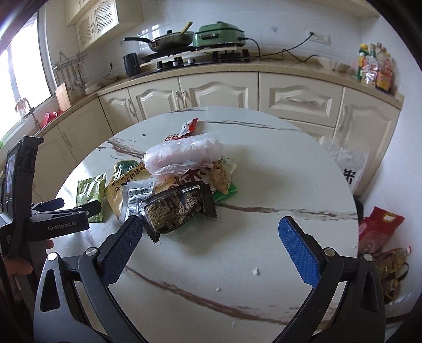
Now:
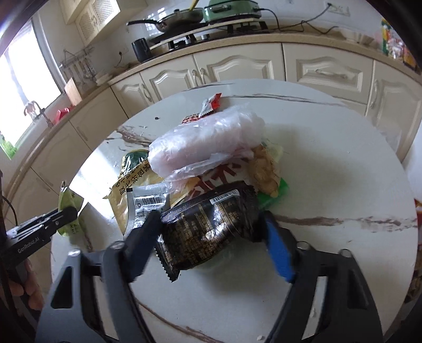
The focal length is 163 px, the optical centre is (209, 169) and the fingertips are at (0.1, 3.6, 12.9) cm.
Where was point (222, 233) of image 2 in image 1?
[189, 208]
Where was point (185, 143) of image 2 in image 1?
[171, 152]
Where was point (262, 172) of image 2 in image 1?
[218, 177]
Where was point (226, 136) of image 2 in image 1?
[197, 151]
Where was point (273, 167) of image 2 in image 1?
[226, 174]
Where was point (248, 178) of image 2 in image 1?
[208, 179]
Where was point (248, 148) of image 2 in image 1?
[210, 162]
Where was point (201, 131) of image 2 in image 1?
[182, 146]
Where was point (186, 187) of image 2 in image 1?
[167, 185]
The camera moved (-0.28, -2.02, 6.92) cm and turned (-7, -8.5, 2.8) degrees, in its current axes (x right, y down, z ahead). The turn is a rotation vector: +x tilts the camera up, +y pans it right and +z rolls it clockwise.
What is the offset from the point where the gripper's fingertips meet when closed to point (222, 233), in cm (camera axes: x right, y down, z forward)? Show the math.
Same point in image 1: (189, 208)
Lens distortion: small
With the camera's turn undone = (189, 208) rotated by (7, 8.5, -2.8) degrees = (215, 188)
Parallax in y = 188 - 233 = -45 px
Pixels from centre = 188 - 169 = 19 px
Depth = (focal length × move down - pixels from centre × move ahead) / parallax = (163 × (-2.02) - 19 × 6.92) / (-45) = (-329.26 - 131.48) / (-45) = -460.74 / (-45) = 10.2 cm
Right of the camera ≈ 0.9 cm
Down from the camera ≈ 4.2 cm
Offset = (right, down, depth) - fingertips = (0.9, 4.2, 10.2) - (0.1, 3.6, 12.9) = (0.8, 0.6, -2.7) cm
Would the fingertips close on that exact spot? maybe
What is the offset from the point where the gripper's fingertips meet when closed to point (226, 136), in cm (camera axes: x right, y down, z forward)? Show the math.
Same point in image 1: (197, 151)
Lens distortion: small
With the camera's turn undone = (197, 151) rotated by (7, 8.5, -2.8) degrees = (220, 130)
Parallax in x = 220 - 226 = -6 px, too small to triangulate
Depth ≈ 11.5 cm
Right of the camera = (x - centre x) × depth / focal length = (226 - 209) × 11.5 / 163 = 1.2 cm
Down from the camera = (y - centre y) × depth / focal length = (136 - 169) × 11.5 / 163 = -2.3 cm
Offset = (right, down, depth) - fingertips = (1.2, -2.3, 11.5) - (0.1, 3.6, 12.9) = (1.1, -5.9, -1.4) cm
Would the fingertips close on that exact spot? no
